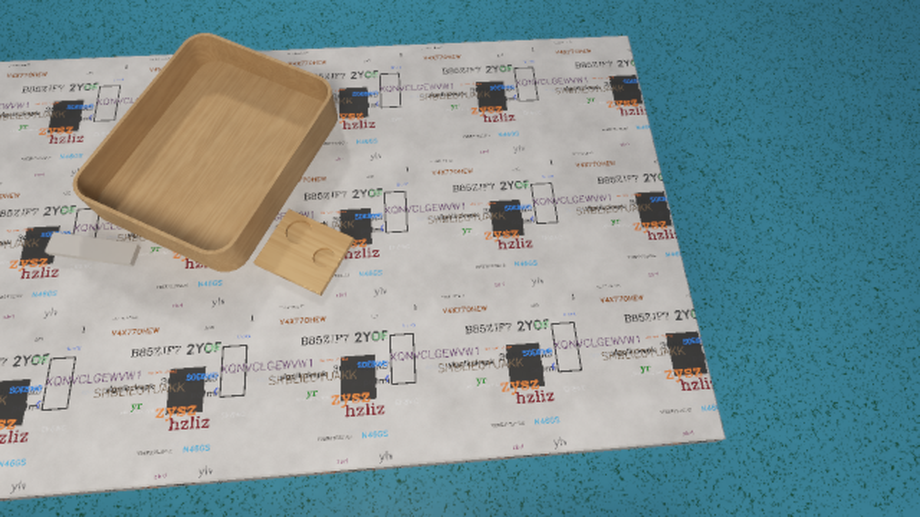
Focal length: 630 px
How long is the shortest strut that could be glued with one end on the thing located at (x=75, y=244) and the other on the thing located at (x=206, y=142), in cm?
Approx. 1.1 cm

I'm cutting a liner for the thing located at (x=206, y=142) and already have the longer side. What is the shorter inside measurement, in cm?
Approx. 19.7 cm

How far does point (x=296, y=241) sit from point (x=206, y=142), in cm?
Approx. 18.3 cm

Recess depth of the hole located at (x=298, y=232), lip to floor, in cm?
Approx. 0.5 cm

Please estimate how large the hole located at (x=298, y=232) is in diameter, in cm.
Approx. 3.1 cm

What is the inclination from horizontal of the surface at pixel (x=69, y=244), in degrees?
Approx. 0 degrees

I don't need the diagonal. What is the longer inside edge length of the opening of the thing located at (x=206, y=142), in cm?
Approx. 25.2 cm

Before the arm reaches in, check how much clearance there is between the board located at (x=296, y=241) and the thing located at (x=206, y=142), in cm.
Approx. 1.0 cm

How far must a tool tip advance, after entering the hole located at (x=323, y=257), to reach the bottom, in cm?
Approx. 0.5 cm

